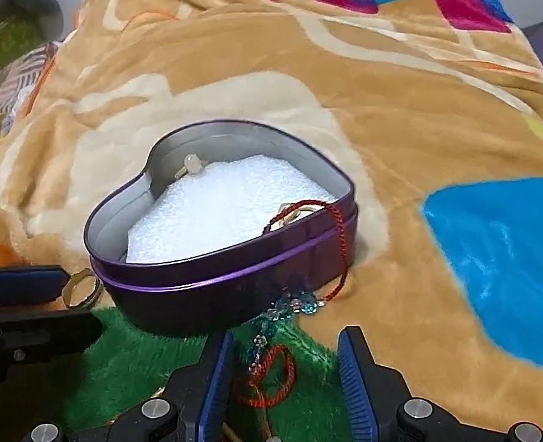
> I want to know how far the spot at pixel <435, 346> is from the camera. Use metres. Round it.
About 0.11 metres
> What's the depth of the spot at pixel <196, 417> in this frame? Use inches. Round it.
About 3 inches
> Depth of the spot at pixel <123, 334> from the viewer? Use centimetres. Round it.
About 14 centimetres
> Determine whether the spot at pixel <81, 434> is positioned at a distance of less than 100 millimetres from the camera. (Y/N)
Y
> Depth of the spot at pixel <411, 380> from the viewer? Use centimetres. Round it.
About 11 centimetres
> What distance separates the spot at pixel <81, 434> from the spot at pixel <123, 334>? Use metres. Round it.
About 0.07 metres
